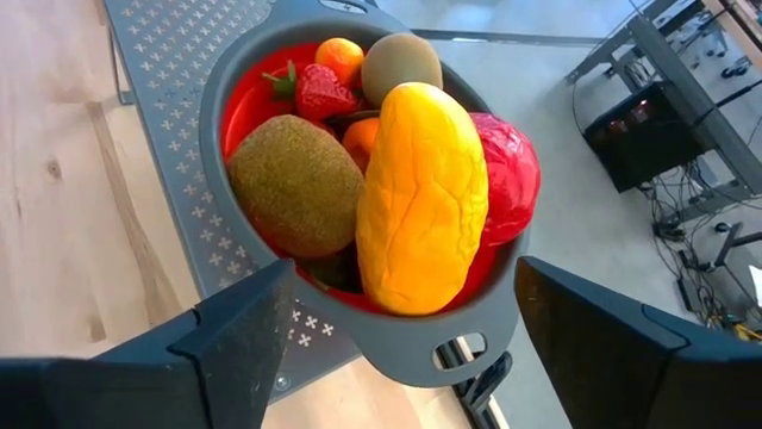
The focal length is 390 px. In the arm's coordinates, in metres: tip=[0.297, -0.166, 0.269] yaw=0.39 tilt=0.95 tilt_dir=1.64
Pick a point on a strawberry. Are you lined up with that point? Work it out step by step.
Strawberry: pixel (318, 92)
Going straight down, the gripper lands at: (341, 329)
Gap right in the picture: about -0.020 m
Gap up in the picture: about 0.132 m
Picture right, in the arm's axes = (cos(yaw), sin(yaw)) = (cos(0.39), sin(0.39)) = (0.925, 0.380)
Picture up, in the arm's axes = (-sin(yaw), cos(yaw)) = (-0.380, 0.925)
Move = gap right * picture right + gap up * picture up = -0.020 * (0.925, 0.380) + 0.132 * (-0.380, 0.925) = (-0.069, 0.115) m
Target = tip + move = (0.297, -0.166) + (-0.069, 0.115) = (0.228, -0.051) m
Length of the move = sqrt((-0.069)^2 + 0.115^2) = 0.134 m
Lined up (within 0.02 m)? 0.134 >= 0.02, so no
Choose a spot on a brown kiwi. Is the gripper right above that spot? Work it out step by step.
Brown kiwi: pixel (295, 185)
Going straight down, the gripper lands at: (341, 329)
Gap right in the picture: about -0.028 m
Gap up in the picture: about 0.057 m
Picture right, in the arm's axes = (cos(yaw), sin(yaw)) = (cos(0.39), sin(0.39)) = (0.925, 0.380)
Picture up, in the arm's axes = (-sin(yaw), cos(yaw)) = (-0.380, 0.925)
Move = gap right * picture right + gap up * picture up = -0.028 * (0.925, 0.380) + 0.057 * (-0.380, 0.925) = (-0.048, 0.042) m
Target = tip + move = (0.297, -0.166) + (-0.048, 0.042) = (0.249, -0.124) m
Length of the move = sqrt((-0.048)^2 + 0.042^2) = 0.064 m
Lined up (within 0.02 m)? 0.064 >= 0.02, so no
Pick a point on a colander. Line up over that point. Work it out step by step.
Colander: pixel (478, 312)
Going straight down, the gripper lands at: (341, 329)
Gap right in the picture: about 0.072 m
Gap up in the picture: about 0.015 m
Picture right, in the arm's axes = (cos(yaw), sin(yaw)) = (cos(0.39), sin(0.39)) = (0.925, 0.380)
Picture up, in the arm's axes = (-sin(yaw), cos(yaw)) = (-0.380, 0.925)
Move = gap right * picture right + gap up * picture up = 0.072 * (0.925, 0.380) + 0.015 * (-0.380, 0.925) = (0.061, 0.041) m
Target = tip + move = (0.297, -0.166) + (0.061, 0.041) = (0.358, -0.125) m
Length of the move = sqrt(0.061^2 + 0.041^2) = 0.073 m
Already lined up (within 0.02 m)? 0.073 >= 0.02, so no
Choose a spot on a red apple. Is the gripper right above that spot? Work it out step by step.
Red apple: pixel (510, 179)
Going straight down, the gripper lands at: (341, 329)
Gap right in the picture: about 0.073 m
Gap up in the picture: about 0.073 m
Picture right, in the arm's axes = (cos(yaw), sin(yaw)) = (cos(0.39), sin(0.39)) = (0.925, 0.380)
Picture up, in the arm's axes = (-sin(yaw), cos(yaw)) = (-0.380, 0.925)
Move = gap right * picture right + gap up * picture up = 0.073 * (0.925, 0.380) + 0.073 * (-0.380, 0.925) = (0.040, 0.095) m
Target = tip + move = (0.297, -0.166) + (0.040, 0.095) = (0.337, -0.071) m
Length of the move = sqrt(0.040^2 + 0.095^2) = 0.103 m
Lined up (within 0.02 m)? 0.103 >= 0.02, so no
